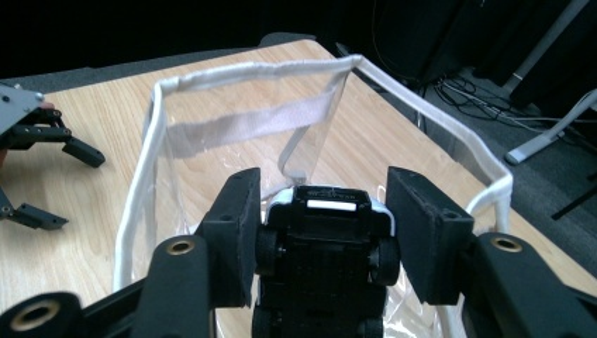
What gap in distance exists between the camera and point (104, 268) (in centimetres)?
29.4

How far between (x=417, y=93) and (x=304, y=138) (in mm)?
1502

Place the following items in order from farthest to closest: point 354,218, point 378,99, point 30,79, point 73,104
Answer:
point 30,79, point 378,99, point 73,104, point 354,218

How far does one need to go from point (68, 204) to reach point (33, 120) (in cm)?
9.4

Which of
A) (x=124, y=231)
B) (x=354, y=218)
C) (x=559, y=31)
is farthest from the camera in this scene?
(x=559, y=31)

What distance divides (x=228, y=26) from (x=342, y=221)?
152.7 centimetres

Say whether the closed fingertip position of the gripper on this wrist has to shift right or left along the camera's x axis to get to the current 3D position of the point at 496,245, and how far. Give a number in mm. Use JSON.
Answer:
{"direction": "right", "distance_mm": 33}

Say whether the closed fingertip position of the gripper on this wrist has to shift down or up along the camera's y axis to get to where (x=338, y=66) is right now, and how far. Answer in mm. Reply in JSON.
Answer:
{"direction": "up", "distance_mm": 92}

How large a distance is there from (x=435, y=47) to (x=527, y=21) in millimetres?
607

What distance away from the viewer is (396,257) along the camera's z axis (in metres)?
0.086

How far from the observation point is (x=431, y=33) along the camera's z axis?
4.431 ft

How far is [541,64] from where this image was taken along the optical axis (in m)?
1.534

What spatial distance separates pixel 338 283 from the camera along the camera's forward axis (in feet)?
0.289

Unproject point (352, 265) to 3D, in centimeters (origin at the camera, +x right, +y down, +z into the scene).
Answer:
(1.5, 2.7, 8.6)

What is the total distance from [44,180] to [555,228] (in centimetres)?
157.3

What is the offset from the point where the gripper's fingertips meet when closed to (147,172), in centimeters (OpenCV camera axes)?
(-7.3, -0.5, 1.8)

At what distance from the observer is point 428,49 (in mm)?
1404

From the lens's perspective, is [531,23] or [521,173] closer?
[521,173]

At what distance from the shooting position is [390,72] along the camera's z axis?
157.7 cm

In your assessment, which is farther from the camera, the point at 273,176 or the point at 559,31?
the point at 559,31

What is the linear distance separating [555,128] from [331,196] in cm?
185.9

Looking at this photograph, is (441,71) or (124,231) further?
(441,71)

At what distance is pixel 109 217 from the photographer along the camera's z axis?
32.6cm

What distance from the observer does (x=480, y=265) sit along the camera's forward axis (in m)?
0.062

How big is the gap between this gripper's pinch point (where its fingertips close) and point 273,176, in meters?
0.278

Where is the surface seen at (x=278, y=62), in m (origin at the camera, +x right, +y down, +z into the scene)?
(-0.037, -0.195, 0.562)

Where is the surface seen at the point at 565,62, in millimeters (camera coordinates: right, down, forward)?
(1299, -516, 1478)
